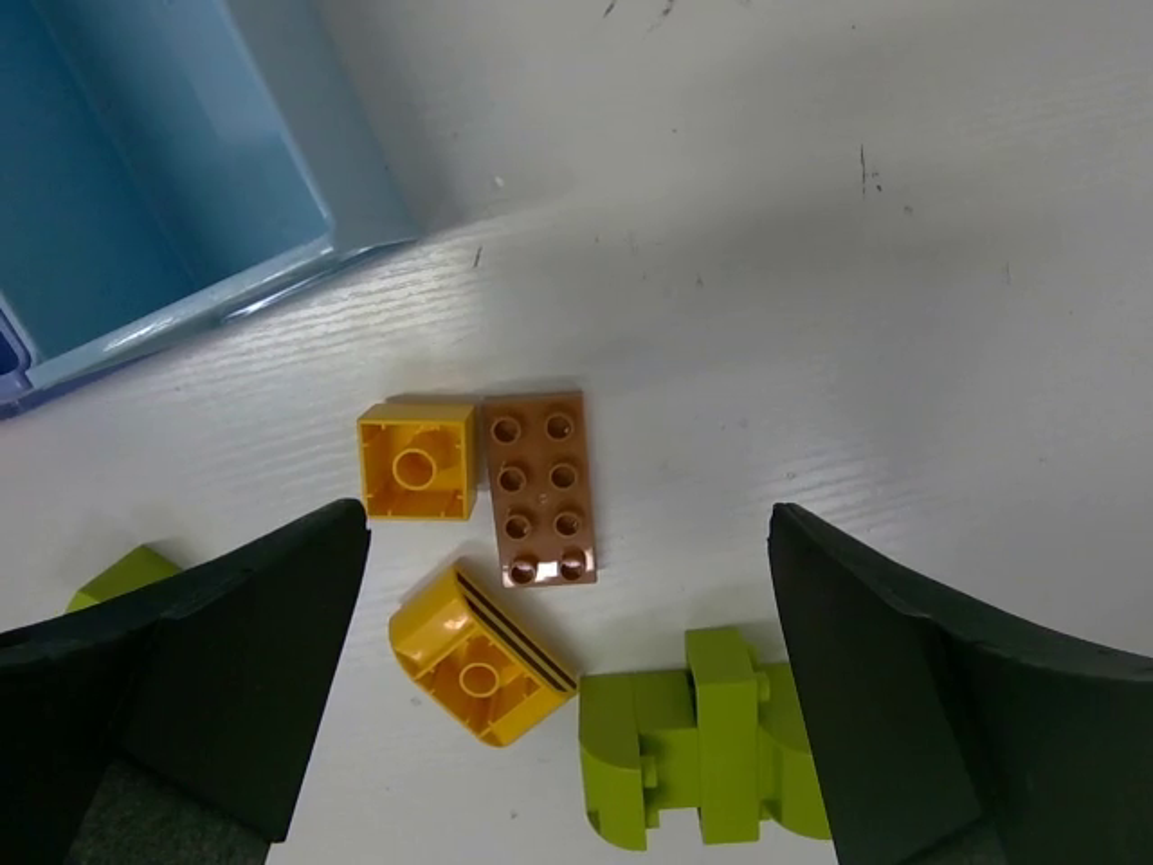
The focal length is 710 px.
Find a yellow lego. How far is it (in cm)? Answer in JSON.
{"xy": [462, 649], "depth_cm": 23.0}
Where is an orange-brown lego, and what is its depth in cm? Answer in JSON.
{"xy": [534, 437], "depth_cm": 21.9}
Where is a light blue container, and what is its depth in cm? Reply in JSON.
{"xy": [193, 170], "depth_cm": 20.2}
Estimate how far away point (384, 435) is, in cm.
20.8
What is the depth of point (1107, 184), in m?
0.205
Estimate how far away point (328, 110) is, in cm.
16.7
